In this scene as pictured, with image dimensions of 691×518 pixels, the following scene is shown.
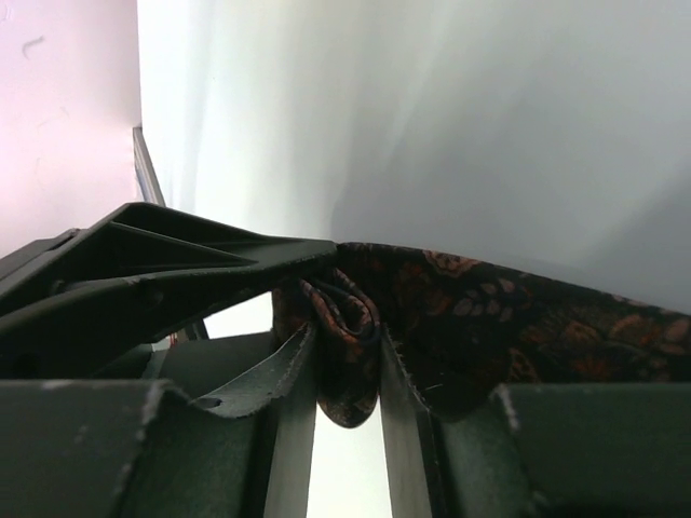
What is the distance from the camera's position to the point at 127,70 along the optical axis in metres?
0.595

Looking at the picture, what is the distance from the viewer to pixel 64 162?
0.659m

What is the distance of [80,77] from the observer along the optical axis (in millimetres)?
588

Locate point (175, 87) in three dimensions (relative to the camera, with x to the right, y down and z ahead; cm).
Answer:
(-16.9, -15.5, 41.3)

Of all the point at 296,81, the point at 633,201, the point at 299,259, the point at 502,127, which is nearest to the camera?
the point at 633,201

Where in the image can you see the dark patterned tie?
(485,314)

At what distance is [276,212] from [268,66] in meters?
0.077

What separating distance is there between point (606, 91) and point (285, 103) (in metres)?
0.157

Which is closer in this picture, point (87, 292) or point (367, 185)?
point (87, 292)

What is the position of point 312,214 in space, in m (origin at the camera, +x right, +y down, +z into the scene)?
(-0.019, -0.017, 0.208)

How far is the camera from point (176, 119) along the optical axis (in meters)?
0.431

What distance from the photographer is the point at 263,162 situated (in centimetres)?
25.0

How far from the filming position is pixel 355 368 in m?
0.127

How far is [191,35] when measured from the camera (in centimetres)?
33.1

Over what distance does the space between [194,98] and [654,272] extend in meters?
0.357

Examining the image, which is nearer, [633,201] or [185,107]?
[633,201]

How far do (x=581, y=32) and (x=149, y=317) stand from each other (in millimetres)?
120

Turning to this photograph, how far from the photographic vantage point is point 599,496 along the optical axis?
0.032 meters
